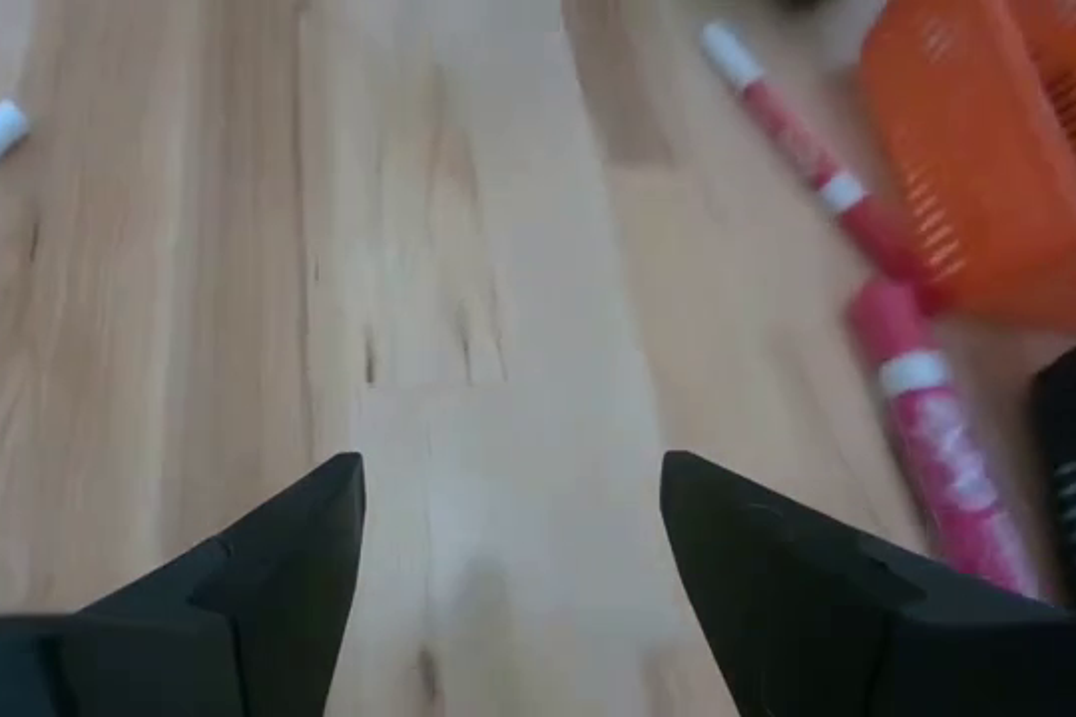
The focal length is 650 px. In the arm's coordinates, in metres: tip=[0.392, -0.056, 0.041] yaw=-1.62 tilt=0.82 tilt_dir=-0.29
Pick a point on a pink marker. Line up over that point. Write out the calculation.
Pink marker: pixel (977, 536)
Going straight down, the gripper lands at: (438, 528)
Offset right in the image ≈ 0.149 m
Offset up in the image ≈ 0.001 m
Image right, in the arm's axes = (cos(yaw), sin(yaw)) = (cos(-1.62), sin(-1.62)) = (-0.049, -0.999)
Image up, in the arm's axes = (-sin(yaw), cos(yaw)) = (0.999, -0.049)
Move = offset right × image right + offset up × image up = 0.149 × (-0.049, -0.999) + 0.001 × (0.999, -0.049) = (-0.006, -0.149) m
New position = tip + move = (0.392, -0.056) + (-0.006, -0.149) = (0.386, -0.205) m
Distance to move = √((-0.006)² + (-0.149)²) = 0.149 m
Already lined up (within 0.02 m)? 0.149 ≥ 0.02, so no
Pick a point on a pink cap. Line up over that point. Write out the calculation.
Pink cap: pixel (883, 315)
Going straight down, the gripper lands at: (438, 528)
Offset right in the image ≈ 0.141 m
Offset up in the image ≈ 0.070 m
Image right, in the arm's axes = (cos(yaw), sin(yaw)) = (cos(-1.62), sin(-1.62)) = (-0.049, -0.999)
Image up, in the arm's axes = (-sin(yaw), cos(yaw)) = (0.999, -0.049)
Move = offset right × image right + offset up × image up = 0.141 × (-0.049, -0.999) + 0.070 × (0.999, -0.049) = (0.063, -0.144) m
New position = tip + move = (0.392, -0.056) + (0.063, -0.144) = (0.455, -0.200) m
Distance to move = √(0.063² + (-0.144)²) = 0.157 m
Already lined up (within 0.02 m)? 0.157 ≥ 0.02, so no
